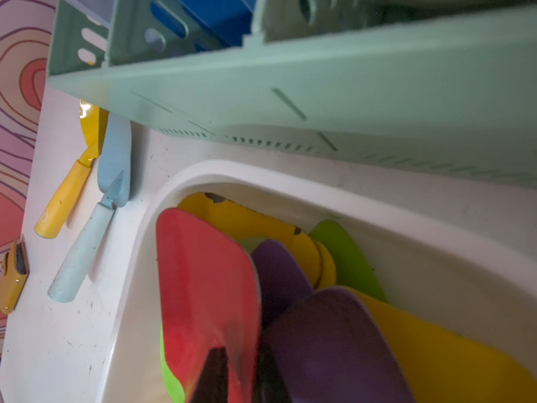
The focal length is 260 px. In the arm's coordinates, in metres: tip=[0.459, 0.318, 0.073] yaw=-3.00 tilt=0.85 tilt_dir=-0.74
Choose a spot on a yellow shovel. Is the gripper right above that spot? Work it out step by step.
Yellow shovel: at (94, 117)
Where the gripper would land: (245, 363)
Offset right in the image ≈ -0.236 m
Offset up in the image ≈ 0.182 m
Image right, in the arm's axes = (cos(yaw), sin(yaw)) = (cos(-3.00), sin(-3.00)) = (-0.990, -0.141)
Image up, in the arm's axes = (-sin(yaw), cos(yaw)) = (0.141, -0.990)
Move = offset right × image right + offset up × image up = -0.236 × (-0.990, -0.141) + 0.182 × (0.141, -0.990) = (0.259, -0.147) m
Goal = tip + move = (0.459, 0.318) + (0.259, -0.147) = (0.718, 0.171) m
Distance to move = √(0.259² + (-0.147)²) = 0.298 m
Lined up (within 0.02 m)? 0.298 ≥ 0.02, so no
